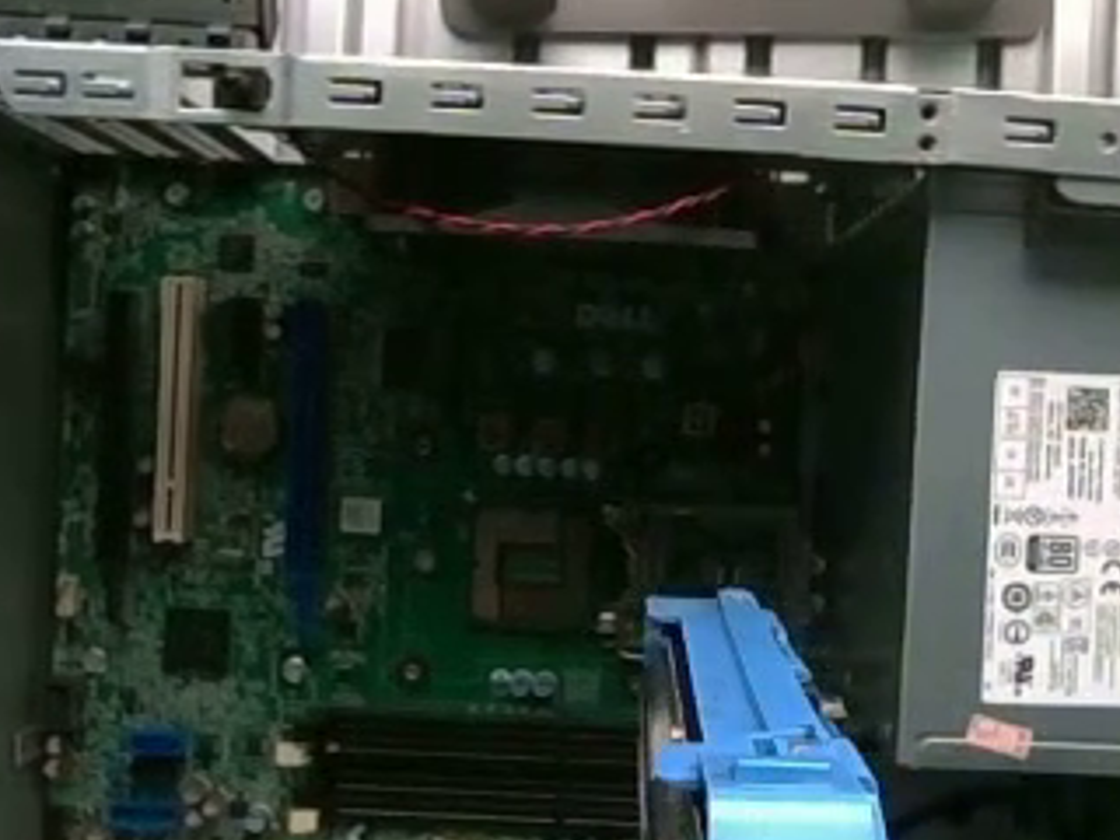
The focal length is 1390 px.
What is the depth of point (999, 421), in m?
0.32
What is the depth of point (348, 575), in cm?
45.9
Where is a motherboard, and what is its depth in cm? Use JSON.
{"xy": [393, 467], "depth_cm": 45.8}
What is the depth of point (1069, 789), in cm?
47.6
